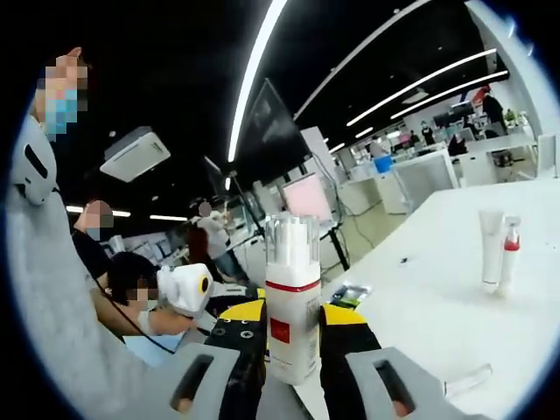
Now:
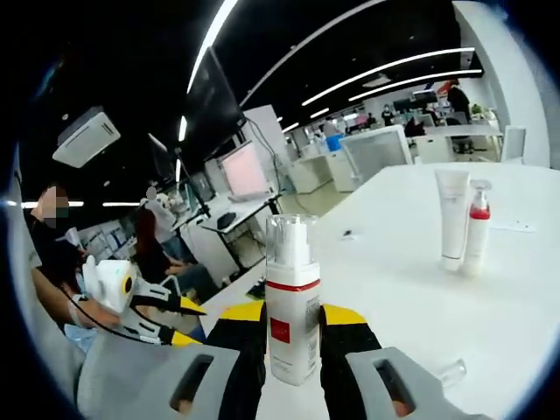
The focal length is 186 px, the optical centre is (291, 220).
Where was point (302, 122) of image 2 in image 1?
[347, 142]
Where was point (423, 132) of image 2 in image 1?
[465, 150]
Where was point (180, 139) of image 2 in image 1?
[230, 160]
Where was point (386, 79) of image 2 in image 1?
[423, 93]
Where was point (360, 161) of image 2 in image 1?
[411, 186]
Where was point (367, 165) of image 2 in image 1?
[416, 190]
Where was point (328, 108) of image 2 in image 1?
[372, 128]
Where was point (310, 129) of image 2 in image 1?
[355, 149]
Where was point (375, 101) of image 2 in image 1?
[415, 117]
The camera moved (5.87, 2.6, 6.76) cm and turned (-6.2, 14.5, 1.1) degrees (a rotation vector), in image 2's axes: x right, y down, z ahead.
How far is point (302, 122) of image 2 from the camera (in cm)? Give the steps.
Same point in image 1: (347, 142)
Lens distortion: too large to triangulate
Depth ≈ 504.7 cm
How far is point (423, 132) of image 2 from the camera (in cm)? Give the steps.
Same point in image 1: (465, 150)
Lens distortion: too large to triangulate
Depth ≈ 164.3 cm
